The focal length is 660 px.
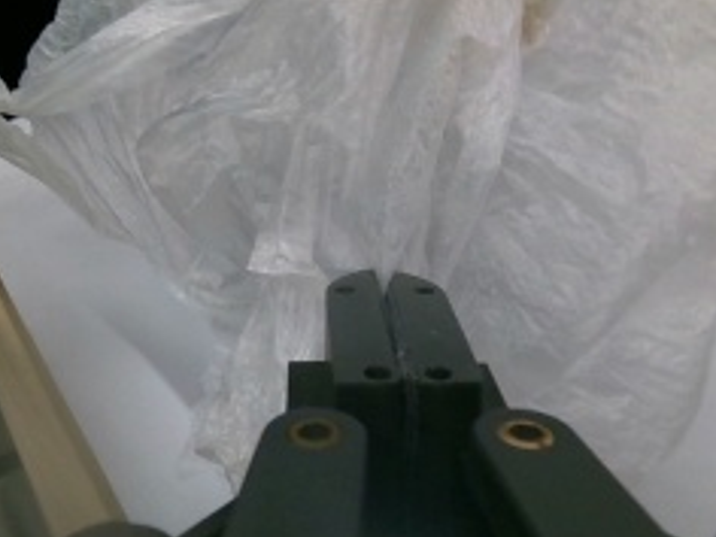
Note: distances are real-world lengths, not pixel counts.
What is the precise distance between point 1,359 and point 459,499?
329 millimetres

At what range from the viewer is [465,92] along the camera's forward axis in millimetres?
152

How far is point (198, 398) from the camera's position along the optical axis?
0.282 m

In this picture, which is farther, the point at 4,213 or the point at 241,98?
the point at 4,213

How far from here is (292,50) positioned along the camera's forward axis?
16.9cm

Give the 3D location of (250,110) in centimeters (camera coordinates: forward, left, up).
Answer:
(17.4, 2.9, 4.2)

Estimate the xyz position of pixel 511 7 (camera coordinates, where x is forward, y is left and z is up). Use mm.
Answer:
(155, -35, 60)

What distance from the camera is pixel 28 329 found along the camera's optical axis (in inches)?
13.16

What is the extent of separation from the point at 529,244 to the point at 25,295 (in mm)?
301

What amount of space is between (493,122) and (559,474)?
0.332ft

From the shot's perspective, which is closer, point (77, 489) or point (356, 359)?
point (356, 359)

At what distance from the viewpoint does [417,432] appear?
82mm

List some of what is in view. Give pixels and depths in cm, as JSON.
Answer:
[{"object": "bag", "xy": [468, 135], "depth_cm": 15.0}]

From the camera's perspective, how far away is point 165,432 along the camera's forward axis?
0.878 ft

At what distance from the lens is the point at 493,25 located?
0.153 metres

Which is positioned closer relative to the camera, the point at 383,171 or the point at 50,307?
the point at 383,171

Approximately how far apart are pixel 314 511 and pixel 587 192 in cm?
13.0

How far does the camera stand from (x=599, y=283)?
0.547 ft
